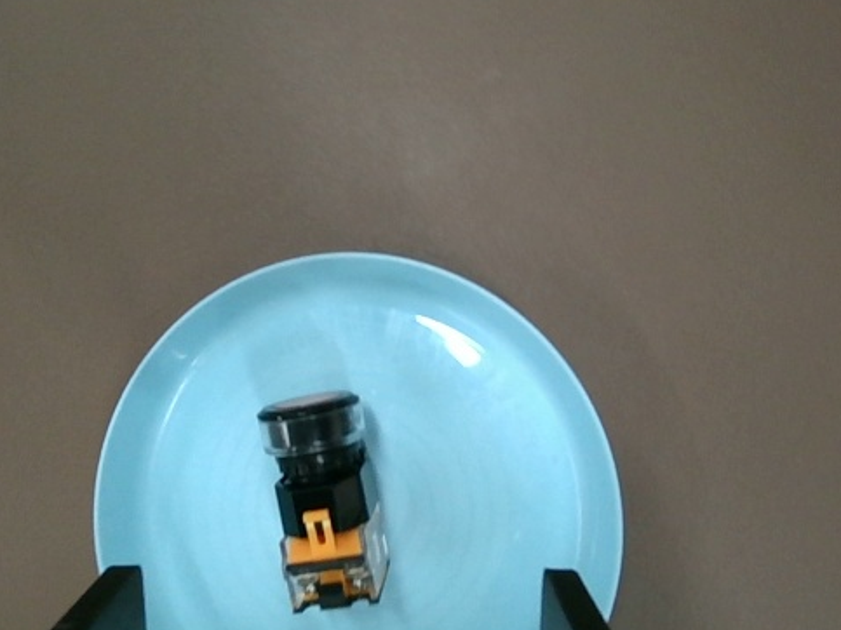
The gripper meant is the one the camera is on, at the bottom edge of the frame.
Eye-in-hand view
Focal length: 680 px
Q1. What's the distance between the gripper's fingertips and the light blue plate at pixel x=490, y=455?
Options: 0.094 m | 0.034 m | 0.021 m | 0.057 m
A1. 0.094 m

